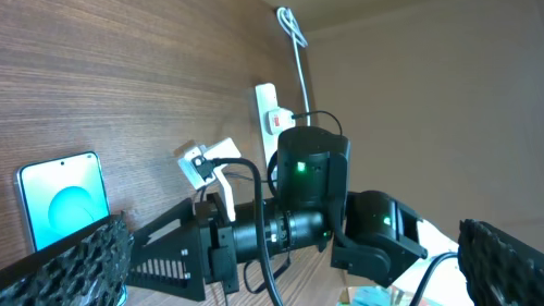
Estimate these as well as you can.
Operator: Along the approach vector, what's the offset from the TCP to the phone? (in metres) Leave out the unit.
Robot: 0.159
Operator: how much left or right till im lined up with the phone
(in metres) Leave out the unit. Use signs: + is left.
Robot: 0.198
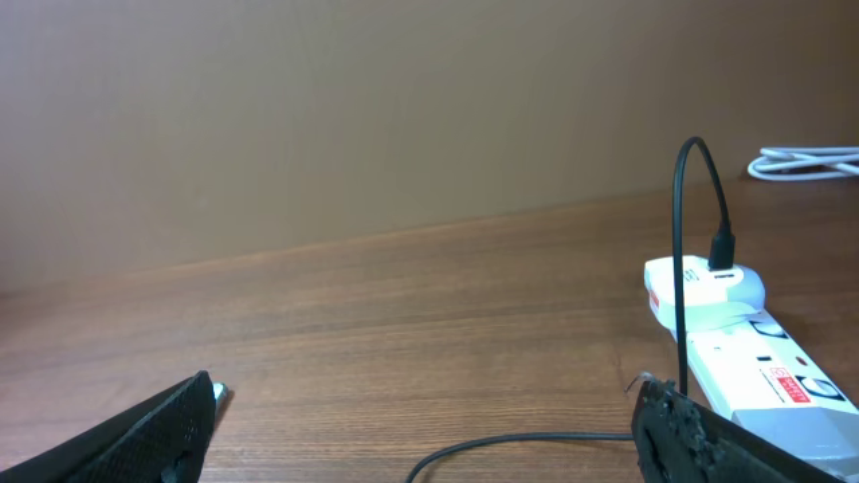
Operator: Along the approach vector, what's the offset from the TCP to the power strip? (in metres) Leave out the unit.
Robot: 0.123
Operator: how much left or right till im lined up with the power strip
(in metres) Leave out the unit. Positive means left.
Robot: -0.202
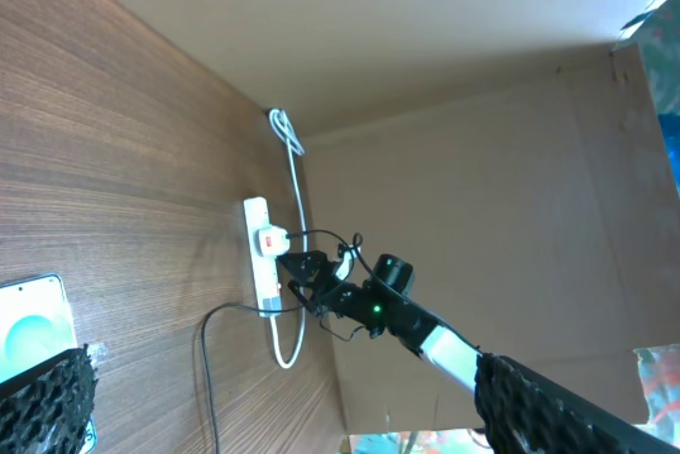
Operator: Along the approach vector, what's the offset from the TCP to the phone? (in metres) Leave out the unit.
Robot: 0.165
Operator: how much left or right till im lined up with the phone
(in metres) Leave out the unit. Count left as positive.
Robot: 0.196
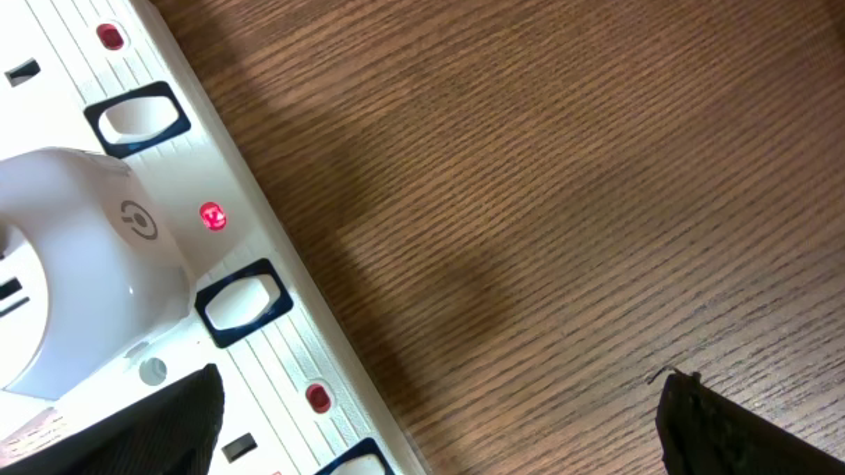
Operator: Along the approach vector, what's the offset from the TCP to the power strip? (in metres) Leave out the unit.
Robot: 0.051
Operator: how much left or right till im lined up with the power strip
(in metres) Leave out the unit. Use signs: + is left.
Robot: 0.090
